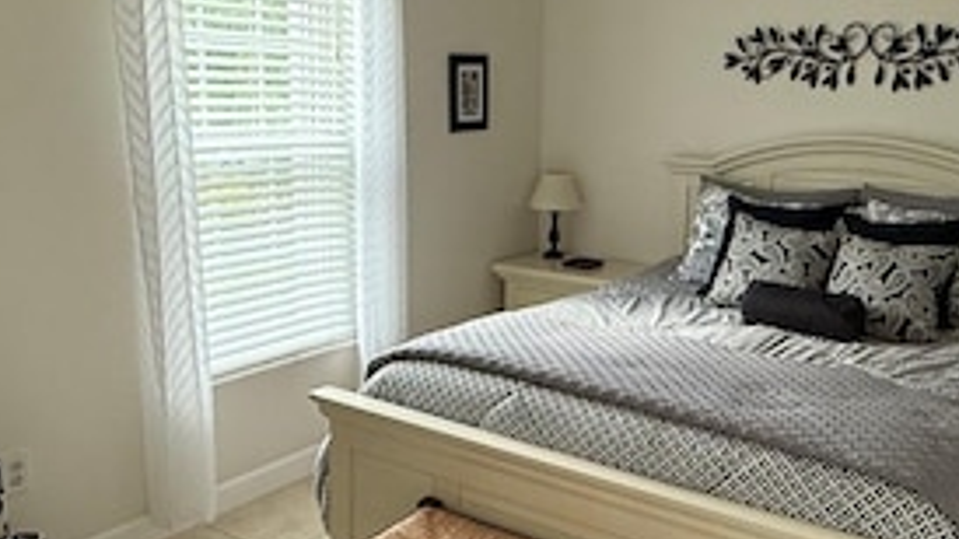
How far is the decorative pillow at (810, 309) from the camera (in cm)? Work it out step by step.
Opposite edges: (740, 297), (866, 324)
Physical size ~ 39.7 cm
Apparent size = sqrt((866 - 740)**2 + (324 - 297)**2) = 129 px
Focal length ~ 910 px
Distance = focal length * physical size / apparent size = 910 * 39.7 / 129 = 280.1 cm
